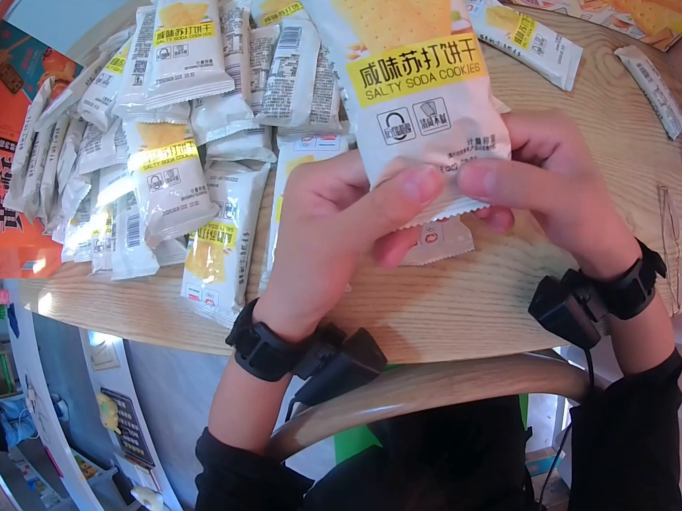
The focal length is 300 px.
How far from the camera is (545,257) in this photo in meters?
0.193

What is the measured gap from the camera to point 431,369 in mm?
237

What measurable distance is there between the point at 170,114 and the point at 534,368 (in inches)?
14.43

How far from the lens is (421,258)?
204mm

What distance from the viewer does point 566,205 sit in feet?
0.299

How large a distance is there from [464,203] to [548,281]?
0.113 m

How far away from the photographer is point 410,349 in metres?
0.213

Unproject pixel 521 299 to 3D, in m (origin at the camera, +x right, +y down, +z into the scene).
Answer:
(0.138, 0.034, 0.197)

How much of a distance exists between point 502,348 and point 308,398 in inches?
5.98

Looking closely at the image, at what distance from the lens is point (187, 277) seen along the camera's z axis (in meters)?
0.224

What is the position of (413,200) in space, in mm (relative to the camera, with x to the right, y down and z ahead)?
(27, -21, 109)

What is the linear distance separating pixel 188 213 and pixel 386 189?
15.3 centimetres

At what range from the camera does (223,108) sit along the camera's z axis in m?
0.191

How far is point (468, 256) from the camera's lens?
20.6 cm

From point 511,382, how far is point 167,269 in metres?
0.323

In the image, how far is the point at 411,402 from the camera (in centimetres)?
21.7

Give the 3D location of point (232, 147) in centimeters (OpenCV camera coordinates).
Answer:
(-8.7, -8.5, 21.5)

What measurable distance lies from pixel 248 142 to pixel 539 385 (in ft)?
1.049
